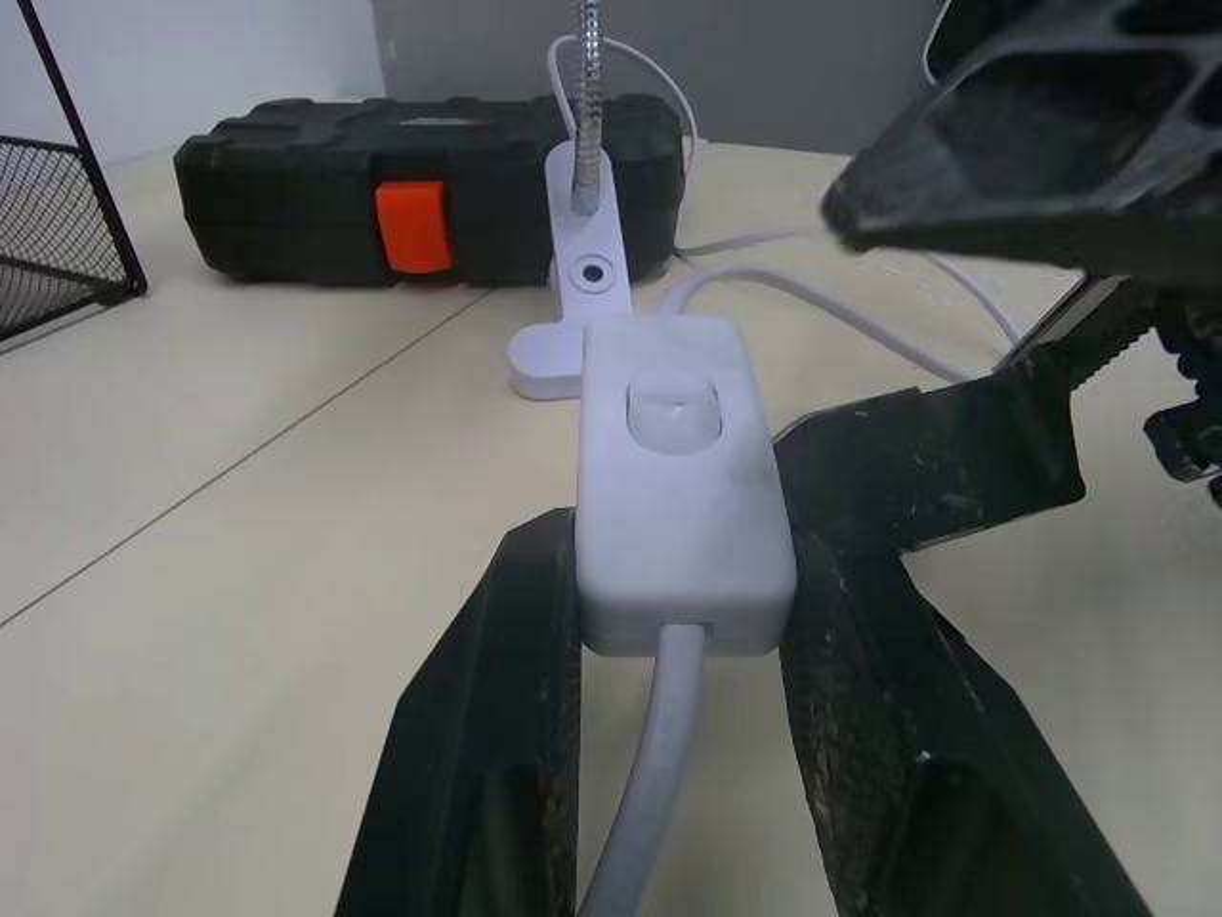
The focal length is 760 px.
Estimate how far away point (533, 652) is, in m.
0.07
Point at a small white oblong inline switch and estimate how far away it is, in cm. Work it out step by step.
Location: (673, 405)
Opposite edges: (627, 412), (720, 412)
Size in the image = 720 - 627 = 93 px
Physical size ≈ 1.2 cm
Depth = focal length * physical size / size in the image = 760 * 1.2 / 93 = 9.8 cm
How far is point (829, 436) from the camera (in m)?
0.12
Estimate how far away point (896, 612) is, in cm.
7.0
